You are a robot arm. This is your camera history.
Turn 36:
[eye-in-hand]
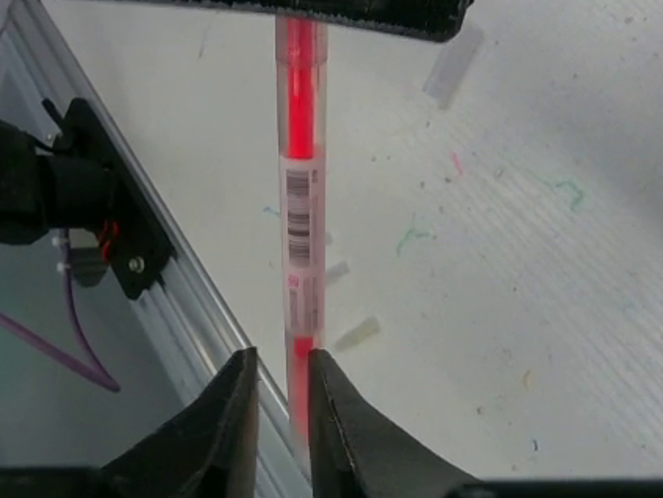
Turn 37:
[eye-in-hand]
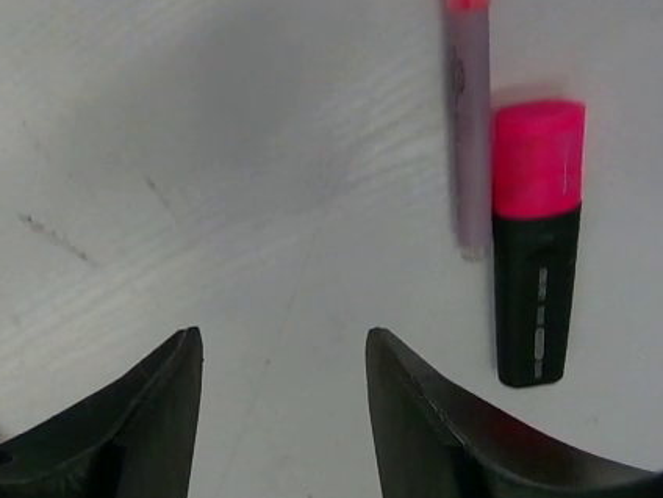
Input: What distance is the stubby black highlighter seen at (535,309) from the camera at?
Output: 216 mm.
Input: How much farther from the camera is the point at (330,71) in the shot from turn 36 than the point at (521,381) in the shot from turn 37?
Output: 149 mm.
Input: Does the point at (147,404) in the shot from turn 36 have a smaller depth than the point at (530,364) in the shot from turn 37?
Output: No.
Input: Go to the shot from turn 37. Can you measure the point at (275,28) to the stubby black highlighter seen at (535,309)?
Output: 126 mm.
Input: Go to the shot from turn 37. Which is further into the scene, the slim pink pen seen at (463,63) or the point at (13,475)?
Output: The slim pink pen seen at (463,63).
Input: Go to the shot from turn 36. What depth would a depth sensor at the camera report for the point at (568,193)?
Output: 297 mm.
